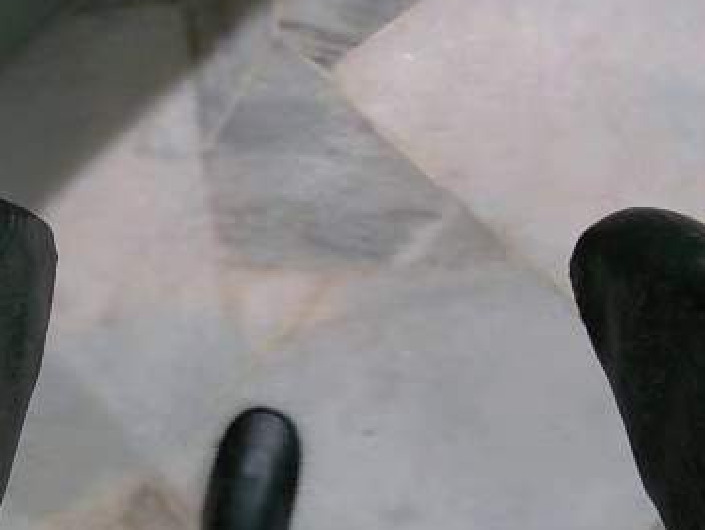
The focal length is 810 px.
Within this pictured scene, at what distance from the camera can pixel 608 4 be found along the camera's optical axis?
2.327 feet

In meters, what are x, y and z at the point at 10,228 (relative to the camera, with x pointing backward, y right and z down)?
(-0.087, -0.039, -0.004)

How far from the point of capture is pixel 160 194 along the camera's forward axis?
669 mm

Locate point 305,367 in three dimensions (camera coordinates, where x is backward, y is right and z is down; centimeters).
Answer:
(-66.9, -4.0, 8.2)

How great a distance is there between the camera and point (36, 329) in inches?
3.82

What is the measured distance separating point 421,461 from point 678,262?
23.85 inches

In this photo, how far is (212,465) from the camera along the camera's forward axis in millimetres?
656

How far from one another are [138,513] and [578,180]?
1.484 ft

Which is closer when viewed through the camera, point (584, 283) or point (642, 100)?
point (584, 283)

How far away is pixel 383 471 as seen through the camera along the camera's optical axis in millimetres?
670

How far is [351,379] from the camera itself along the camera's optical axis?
672 millimetres

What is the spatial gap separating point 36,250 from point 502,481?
62.4 cm

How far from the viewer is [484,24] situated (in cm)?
70.0

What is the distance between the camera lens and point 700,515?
83 mm

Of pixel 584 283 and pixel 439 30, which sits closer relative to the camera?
pixel 584 283

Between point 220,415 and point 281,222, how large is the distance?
0.17 metres

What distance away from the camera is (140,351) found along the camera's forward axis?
660 mm

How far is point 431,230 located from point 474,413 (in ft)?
0.49

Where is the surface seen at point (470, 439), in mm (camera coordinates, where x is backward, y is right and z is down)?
(-676, 92, 137)

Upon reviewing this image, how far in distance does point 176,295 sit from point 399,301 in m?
0.18

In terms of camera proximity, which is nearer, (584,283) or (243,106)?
(584,283)
